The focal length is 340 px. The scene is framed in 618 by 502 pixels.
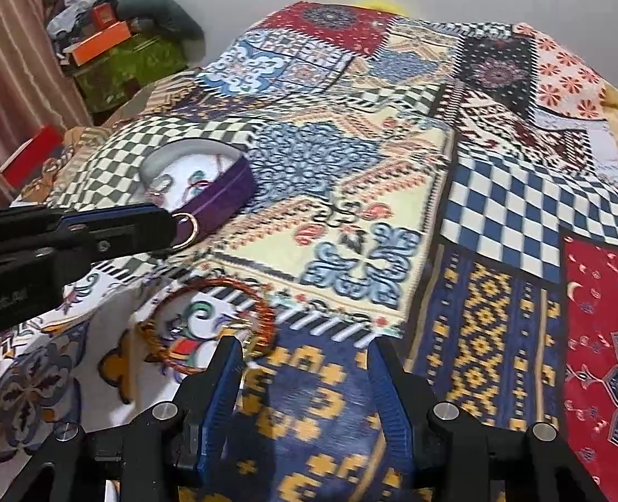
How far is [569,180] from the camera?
8.75 inches

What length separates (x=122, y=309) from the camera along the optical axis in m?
0.167

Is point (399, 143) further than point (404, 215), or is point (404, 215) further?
point (399, 143)

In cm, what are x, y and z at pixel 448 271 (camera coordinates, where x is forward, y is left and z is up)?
(17.3, -7.5, -1.1)

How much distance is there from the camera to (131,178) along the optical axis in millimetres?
300

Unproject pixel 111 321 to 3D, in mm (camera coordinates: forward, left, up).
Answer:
(161, 107, -38)

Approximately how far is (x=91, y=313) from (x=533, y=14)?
1.482 metres

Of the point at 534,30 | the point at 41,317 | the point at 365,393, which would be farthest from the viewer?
the point at 534,30

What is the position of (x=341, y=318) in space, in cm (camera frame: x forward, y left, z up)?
(15.1, -1.4, -3.0)

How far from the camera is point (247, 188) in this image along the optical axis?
0.247 metres

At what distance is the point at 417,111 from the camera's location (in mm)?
307

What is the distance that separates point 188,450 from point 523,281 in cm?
18.6

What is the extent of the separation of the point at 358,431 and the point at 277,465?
0.032m

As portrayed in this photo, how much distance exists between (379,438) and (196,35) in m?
1.860

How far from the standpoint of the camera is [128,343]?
0.493ft

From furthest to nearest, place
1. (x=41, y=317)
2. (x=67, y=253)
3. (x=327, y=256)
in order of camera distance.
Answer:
1. (x=41, y=317)
2. (x=327, y=256)
3. (x=67, y=253)

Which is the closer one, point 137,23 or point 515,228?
point 515,228

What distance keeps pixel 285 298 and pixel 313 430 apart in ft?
0.215

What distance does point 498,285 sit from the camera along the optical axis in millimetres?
169

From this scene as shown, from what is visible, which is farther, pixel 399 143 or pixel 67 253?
pixel 399 143

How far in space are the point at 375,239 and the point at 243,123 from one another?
0.198 metres

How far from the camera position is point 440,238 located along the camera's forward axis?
0.182 meters

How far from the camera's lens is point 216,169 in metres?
0.244
